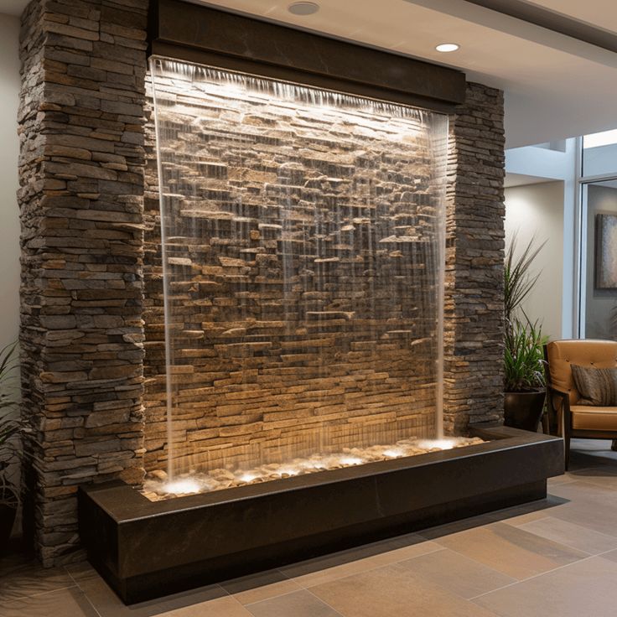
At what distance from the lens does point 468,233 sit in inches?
181

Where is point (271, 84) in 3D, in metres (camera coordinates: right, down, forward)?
(-0.21, -1.28, 3.82)

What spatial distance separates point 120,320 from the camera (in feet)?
10.5

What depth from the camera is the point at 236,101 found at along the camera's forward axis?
3748 millimetres

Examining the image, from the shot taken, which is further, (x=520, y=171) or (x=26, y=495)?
(x=520, y=171)

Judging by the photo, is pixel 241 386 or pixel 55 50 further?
pixel 241 386

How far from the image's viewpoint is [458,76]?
437 centimetres

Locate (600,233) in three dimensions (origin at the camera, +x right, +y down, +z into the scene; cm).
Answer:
(347, -89, 795)

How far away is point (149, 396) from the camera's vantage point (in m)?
3.54

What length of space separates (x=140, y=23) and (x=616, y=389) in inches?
162

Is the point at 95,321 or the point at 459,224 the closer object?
the point at 95,321

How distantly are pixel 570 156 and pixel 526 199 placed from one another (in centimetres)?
71

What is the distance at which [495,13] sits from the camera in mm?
3600

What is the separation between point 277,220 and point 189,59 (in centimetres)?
101

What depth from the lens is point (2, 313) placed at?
11.2 ft

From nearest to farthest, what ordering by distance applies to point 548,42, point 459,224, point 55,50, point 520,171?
point 55,50
point 548,42
point 459,224
point 520,171

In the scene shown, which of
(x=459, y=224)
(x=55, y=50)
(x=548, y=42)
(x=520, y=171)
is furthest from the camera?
(x=520, y=171)

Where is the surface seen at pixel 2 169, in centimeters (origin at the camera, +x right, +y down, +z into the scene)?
(-155, -71, 340)

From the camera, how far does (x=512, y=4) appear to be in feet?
12.1

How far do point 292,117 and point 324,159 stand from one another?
0.33 metres

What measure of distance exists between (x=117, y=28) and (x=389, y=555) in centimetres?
286

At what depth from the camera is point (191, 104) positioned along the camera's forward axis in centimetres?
358

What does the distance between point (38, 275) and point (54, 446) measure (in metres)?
0.79
